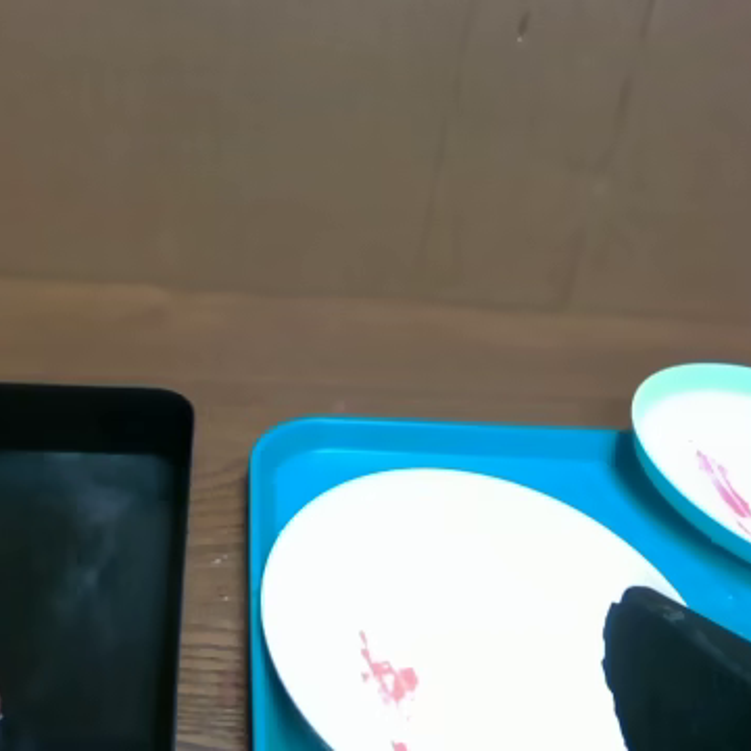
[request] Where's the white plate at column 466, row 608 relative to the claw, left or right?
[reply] right
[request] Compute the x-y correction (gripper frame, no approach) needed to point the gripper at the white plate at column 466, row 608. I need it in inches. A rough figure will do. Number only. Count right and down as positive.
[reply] [3, 6]
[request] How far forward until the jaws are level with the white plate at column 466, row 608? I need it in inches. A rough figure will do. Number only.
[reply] 6
